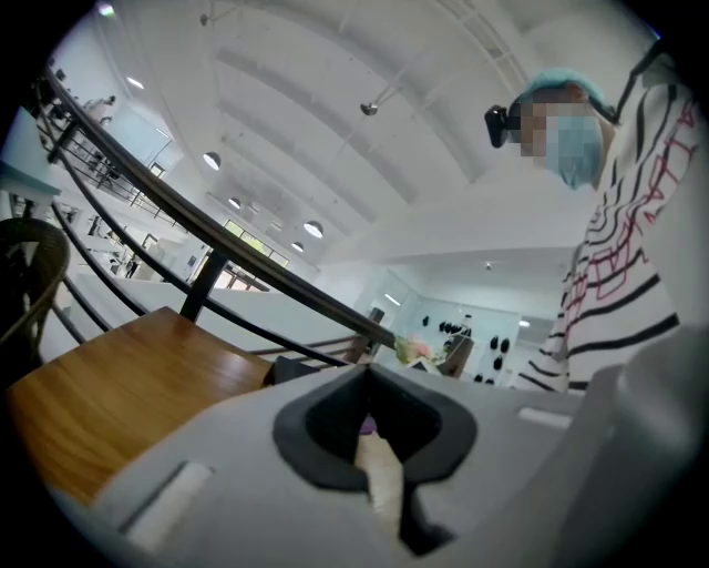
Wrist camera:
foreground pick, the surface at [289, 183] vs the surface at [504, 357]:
the surface at [504, 357]
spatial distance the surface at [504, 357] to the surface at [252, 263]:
14.7 ft
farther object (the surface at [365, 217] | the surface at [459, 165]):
the surface at [365, 217]
